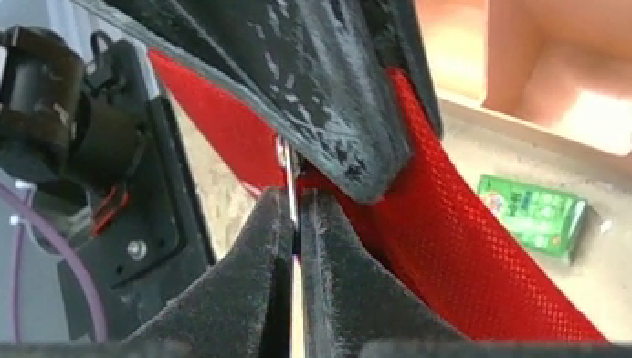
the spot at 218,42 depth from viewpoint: 14 centimeters
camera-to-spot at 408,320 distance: 9 centimeters
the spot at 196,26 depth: 14 centimeters
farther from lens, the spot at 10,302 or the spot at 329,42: the spot at 10,302
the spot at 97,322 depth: 57 centimeters
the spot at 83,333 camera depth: 58 centimeters
